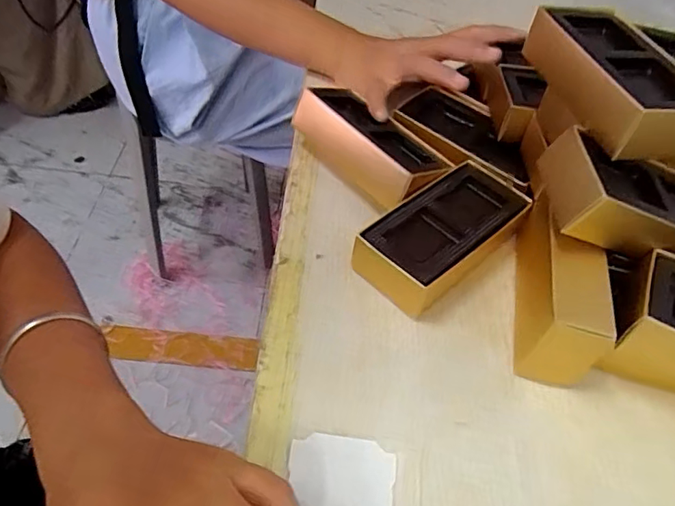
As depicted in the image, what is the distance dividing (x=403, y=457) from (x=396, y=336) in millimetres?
71

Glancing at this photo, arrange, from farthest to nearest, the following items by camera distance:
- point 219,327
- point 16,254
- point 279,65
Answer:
point 219,327 > point 279,65 > point 16,254

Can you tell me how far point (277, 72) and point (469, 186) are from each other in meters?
0.452

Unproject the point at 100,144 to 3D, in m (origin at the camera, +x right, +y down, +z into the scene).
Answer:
(-0.642, -0.293, 1.437)

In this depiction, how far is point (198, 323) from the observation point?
1.143 m

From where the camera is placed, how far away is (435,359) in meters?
0.306

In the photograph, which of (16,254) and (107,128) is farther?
(107,128)

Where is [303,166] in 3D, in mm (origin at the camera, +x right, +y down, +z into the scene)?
(-26, -66, 405)

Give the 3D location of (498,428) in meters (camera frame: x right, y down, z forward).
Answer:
(0.085, 0.093, 0.281)

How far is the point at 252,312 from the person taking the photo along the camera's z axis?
1140mm

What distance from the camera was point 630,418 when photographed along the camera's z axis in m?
0.293

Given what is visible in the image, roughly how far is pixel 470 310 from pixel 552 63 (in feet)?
0.507

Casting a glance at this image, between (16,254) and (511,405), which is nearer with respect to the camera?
(511,405)

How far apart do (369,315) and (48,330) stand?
0.182 meters

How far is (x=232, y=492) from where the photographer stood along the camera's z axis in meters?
0.209

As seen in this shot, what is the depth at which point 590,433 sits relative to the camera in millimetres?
285

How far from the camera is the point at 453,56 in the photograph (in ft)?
1.287

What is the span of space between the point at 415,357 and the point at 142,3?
67.0cm

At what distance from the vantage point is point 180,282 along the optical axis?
1.193 m

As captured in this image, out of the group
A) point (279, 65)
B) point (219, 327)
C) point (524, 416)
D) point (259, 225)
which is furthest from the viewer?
point (259, 225)

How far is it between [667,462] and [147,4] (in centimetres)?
77.8

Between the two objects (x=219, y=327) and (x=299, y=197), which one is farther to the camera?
(x=219, y=327)

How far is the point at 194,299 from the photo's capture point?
1.170 meters
